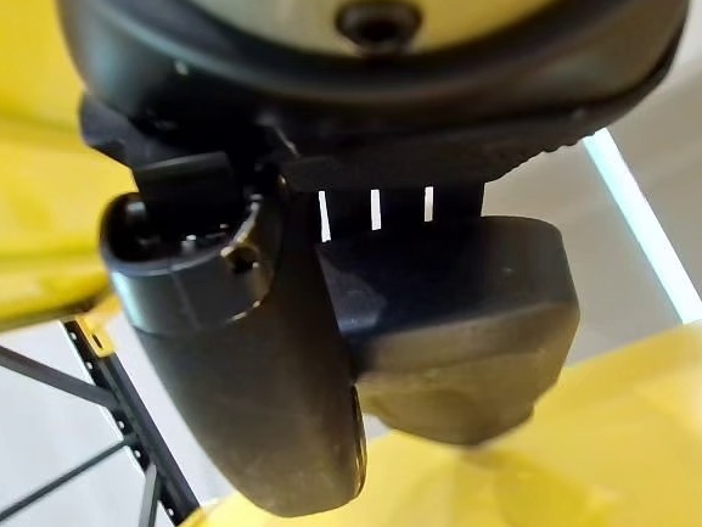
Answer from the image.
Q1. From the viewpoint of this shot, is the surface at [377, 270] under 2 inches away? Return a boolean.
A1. False

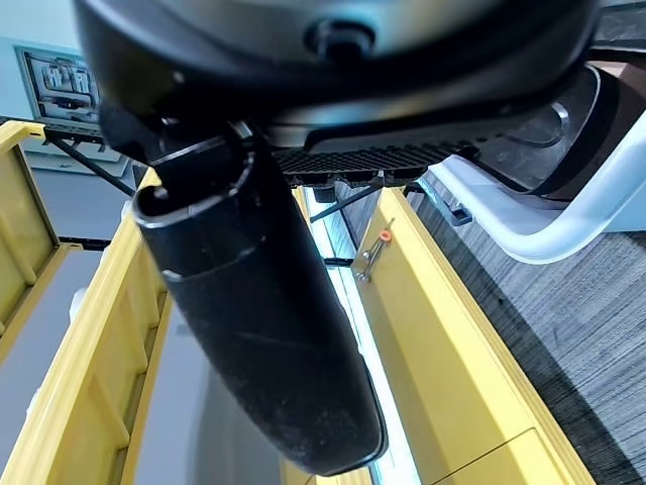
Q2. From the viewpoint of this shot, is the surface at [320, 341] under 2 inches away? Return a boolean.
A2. False

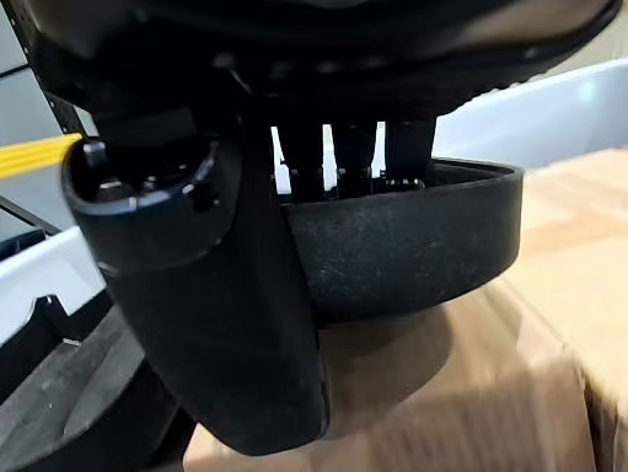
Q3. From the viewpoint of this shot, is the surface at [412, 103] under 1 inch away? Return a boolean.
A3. False

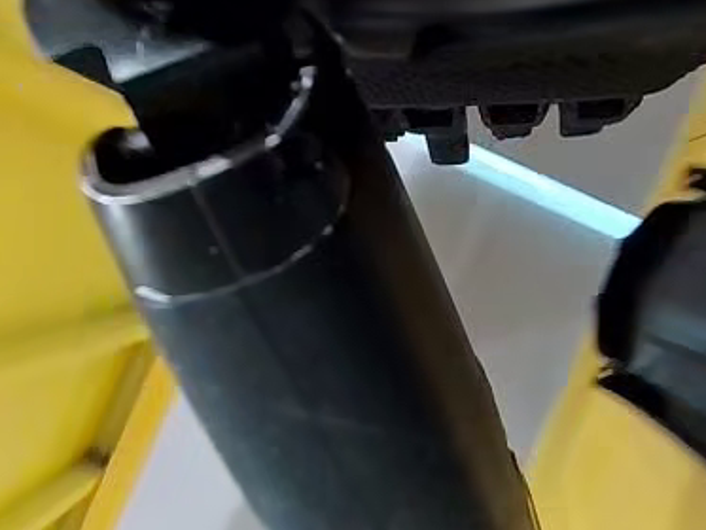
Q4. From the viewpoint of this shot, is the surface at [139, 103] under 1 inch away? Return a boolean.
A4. False

